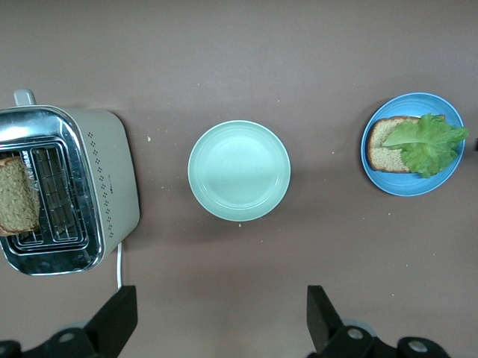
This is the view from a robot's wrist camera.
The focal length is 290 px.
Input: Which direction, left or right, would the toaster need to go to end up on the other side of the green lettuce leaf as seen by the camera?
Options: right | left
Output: right
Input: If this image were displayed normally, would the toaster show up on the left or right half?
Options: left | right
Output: left
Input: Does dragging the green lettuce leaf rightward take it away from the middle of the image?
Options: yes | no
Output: yes
